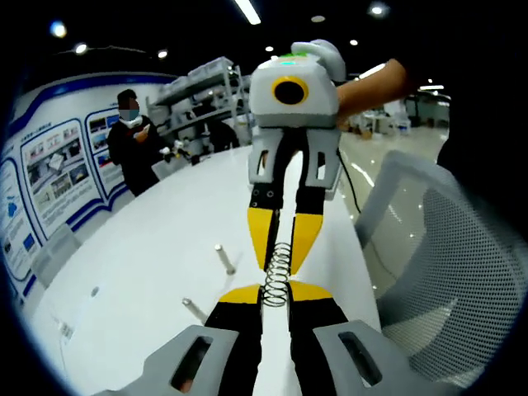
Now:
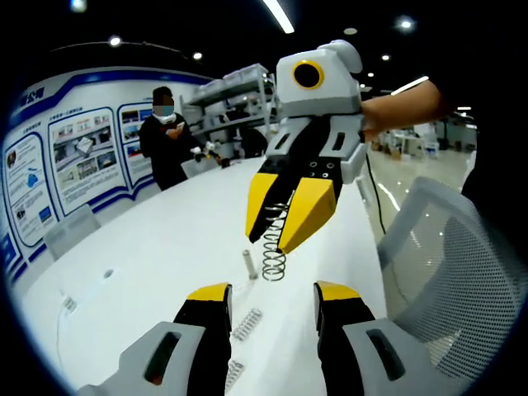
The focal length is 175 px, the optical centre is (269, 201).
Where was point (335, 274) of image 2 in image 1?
[314, 259]
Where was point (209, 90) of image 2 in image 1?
[174, 88]
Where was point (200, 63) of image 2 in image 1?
[165, 61]
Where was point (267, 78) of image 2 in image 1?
[233, 71]
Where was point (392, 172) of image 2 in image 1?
[364, 151]
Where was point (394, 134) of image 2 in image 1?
[364, 115]
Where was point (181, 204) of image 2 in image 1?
[155, 207]
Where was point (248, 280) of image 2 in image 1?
[226, 276]
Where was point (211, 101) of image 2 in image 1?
[177, 99]
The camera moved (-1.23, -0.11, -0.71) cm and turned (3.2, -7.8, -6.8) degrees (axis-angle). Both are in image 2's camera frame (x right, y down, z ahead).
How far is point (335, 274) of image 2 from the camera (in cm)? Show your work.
Same point in image 1: (314, 259)
Lens distortion: too large to triangulate
Depth by eye ~ 25.8 cm
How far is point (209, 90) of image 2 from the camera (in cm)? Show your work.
Same point in image 1: (174, 88)
Lens distortion: too large to triangulate
Depth by eye ~ 220.7 cm
